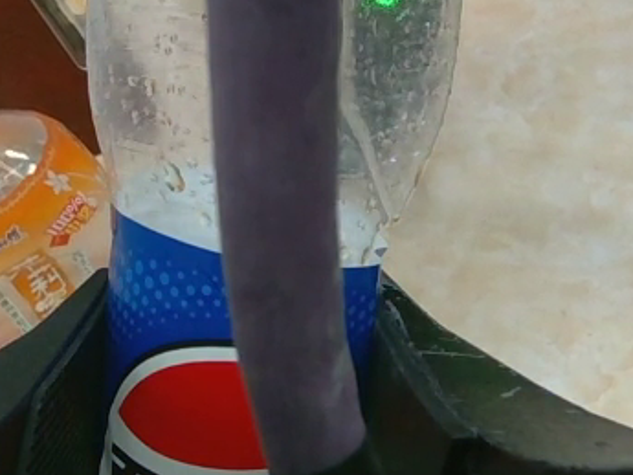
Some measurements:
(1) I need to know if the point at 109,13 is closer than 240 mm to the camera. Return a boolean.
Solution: True
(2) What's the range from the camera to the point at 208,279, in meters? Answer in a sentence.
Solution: The point at 208,279 lies at roughly 0.103 m from the camera.
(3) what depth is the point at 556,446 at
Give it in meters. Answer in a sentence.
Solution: The depth of the point at 556,446 is 0.073 m.
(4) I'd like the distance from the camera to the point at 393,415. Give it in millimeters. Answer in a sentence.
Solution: In camera coordinates, the point at 393,415 has a depth of 100 mm.
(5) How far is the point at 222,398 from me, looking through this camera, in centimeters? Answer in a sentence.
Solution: The point at 222,398 is at a depth of 10.3 cm.
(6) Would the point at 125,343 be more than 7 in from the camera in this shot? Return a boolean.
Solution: False
